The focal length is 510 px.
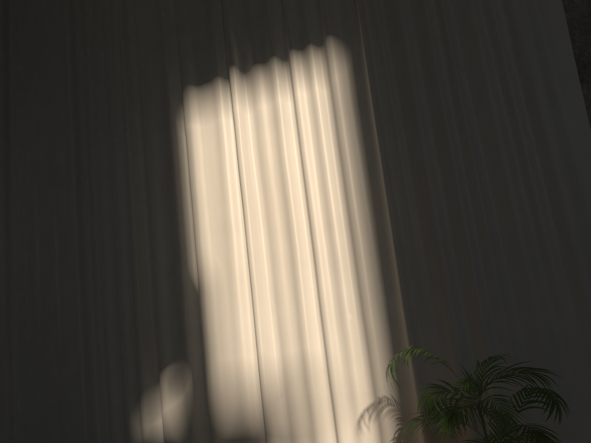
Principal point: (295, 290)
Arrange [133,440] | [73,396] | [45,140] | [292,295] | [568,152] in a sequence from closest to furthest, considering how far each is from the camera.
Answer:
[568,152] < [292,295] < [133,440] < [73,396] < [45,140]

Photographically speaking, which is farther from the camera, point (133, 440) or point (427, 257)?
point (133, 440)

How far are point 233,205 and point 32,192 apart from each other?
279 centimetres

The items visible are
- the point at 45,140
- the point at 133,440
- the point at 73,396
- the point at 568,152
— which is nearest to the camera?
the point at 568,152

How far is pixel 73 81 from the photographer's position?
6006 mm

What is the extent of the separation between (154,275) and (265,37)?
265 cm

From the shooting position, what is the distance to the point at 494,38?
4.24m

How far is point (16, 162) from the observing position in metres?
6.25

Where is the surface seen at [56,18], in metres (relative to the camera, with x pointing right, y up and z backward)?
(-2.95, 3.34, -6.25)

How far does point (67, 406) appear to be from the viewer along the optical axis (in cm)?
554

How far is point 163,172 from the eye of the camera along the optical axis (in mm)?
5407

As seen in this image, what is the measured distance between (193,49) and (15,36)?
2823 millimetres

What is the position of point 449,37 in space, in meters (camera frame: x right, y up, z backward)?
(1.32, 2.17, -4.35)

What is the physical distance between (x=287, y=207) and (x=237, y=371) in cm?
162

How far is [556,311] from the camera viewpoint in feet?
12.7

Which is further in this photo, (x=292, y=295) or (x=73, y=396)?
(x=73, y=396)

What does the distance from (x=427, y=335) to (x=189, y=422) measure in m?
2.41

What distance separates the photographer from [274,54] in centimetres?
501

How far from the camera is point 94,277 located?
5.58m

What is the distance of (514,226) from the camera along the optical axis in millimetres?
4005

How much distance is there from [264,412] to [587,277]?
112 inches

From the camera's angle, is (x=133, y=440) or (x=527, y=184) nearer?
(x=527, y=184)

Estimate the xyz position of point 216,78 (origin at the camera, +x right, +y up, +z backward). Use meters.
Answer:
(-0.81, 2.18, -5.24)
